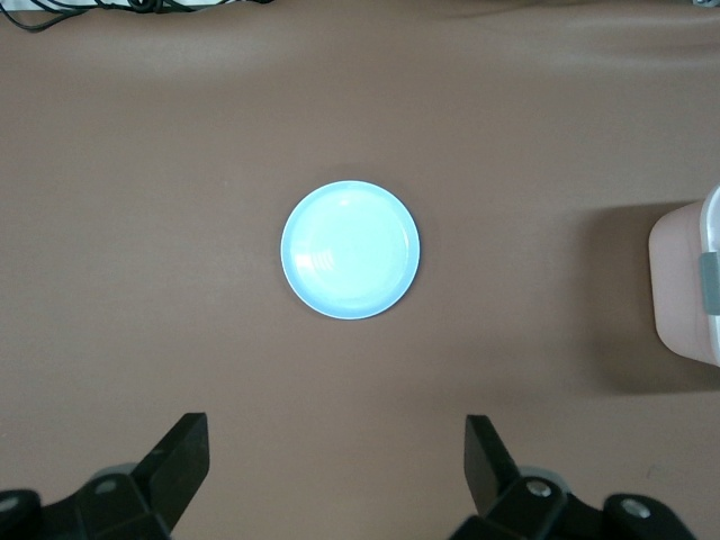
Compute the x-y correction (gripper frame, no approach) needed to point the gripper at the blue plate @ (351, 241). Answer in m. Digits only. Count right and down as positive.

(-0.007, -0.070)

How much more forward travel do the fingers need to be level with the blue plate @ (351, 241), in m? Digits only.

0.440

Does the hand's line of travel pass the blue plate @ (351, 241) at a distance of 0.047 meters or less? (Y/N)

N.

